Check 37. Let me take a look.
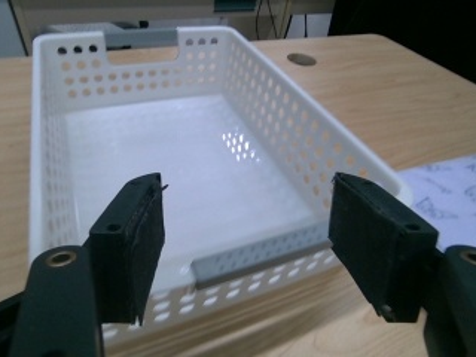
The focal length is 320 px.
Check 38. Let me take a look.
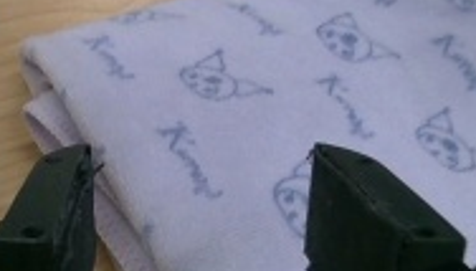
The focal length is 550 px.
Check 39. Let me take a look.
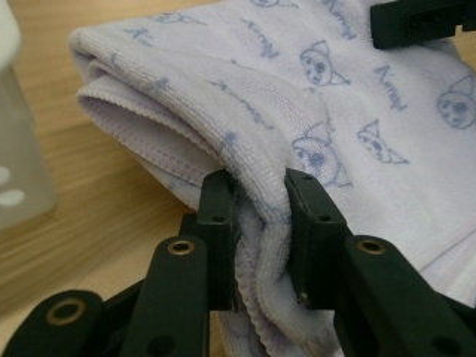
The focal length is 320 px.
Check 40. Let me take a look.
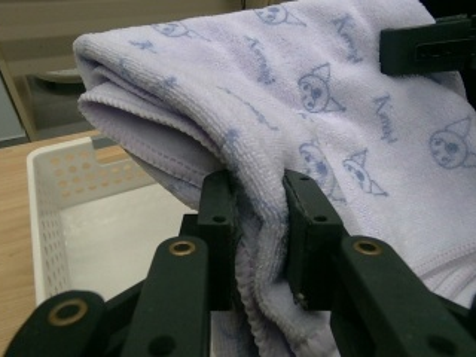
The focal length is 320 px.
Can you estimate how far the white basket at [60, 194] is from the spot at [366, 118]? Around 33.7 cm.
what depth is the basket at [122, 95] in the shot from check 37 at Around 36.4 cm.
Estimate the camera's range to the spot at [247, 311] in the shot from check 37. Around 21.6 cm.
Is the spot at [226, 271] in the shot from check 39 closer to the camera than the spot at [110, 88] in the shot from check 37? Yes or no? Yes.
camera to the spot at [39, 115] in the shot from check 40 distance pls Around 155.7 cm.
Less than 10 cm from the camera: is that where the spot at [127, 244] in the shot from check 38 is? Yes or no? No.
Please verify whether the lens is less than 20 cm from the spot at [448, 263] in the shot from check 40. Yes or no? Yes.
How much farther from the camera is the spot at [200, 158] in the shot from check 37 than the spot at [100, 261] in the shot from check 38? 15.9 cm.
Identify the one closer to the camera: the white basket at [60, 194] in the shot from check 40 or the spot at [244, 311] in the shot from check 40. The spot at [244, 311] in the shot from check 40.
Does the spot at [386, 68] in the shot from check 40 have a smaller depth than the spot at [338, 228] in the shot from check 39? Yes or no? No.
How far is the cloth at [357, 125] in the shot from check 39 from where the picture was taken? Around 16.0 cm.
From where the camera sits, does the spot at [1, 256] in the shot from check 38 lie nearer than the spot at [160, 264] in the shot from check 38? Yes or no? Yes.
